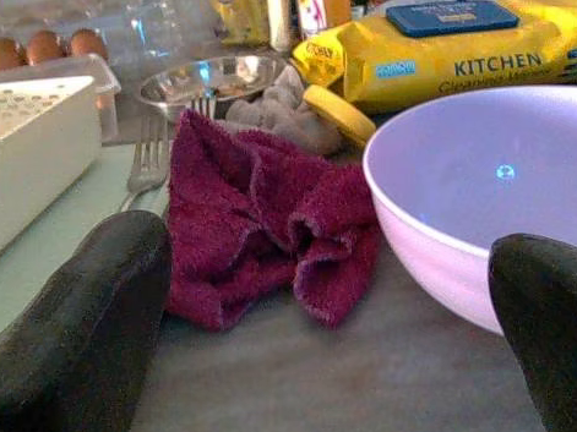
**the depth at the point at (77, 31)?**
Estimated at 58.3 cm.

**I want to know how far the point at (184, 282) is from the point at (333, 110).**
I get 11.8 cm.

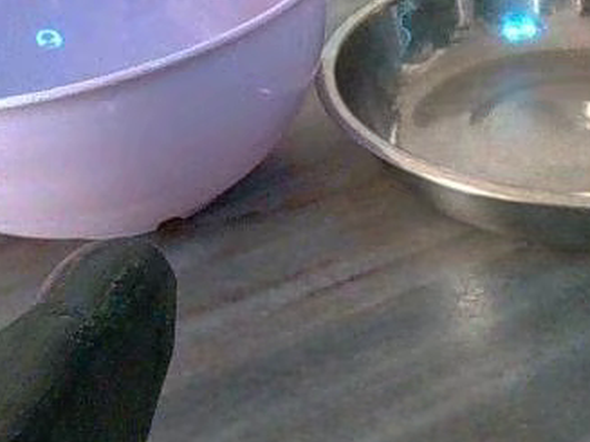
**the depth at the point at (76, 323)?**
Estimated at 7.8 cm.

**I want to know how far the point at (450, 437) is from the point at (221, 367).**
I get 5.7 cm.

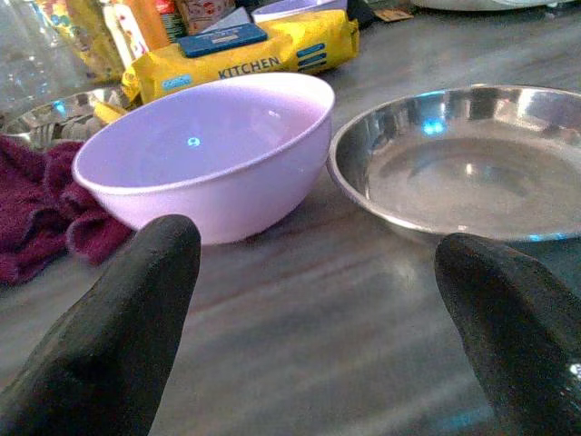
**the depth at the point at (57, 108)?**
Estimated at 45.8 cm.

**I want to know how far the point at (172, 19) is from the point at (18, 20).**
I get 24.7 cm.

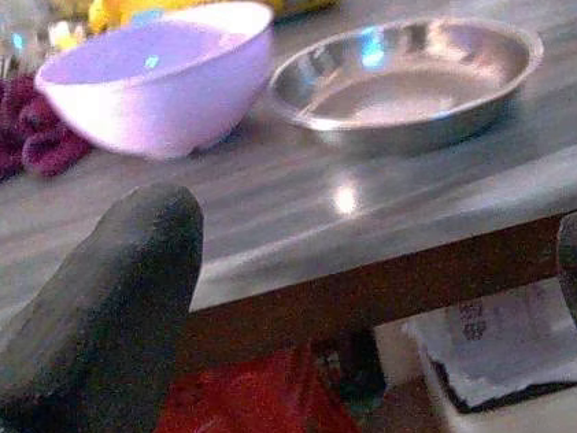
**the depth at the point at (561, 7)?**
Estimated at 40.6 cm.

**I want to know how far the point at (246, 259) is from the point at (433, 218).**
I get 8.8 cm.

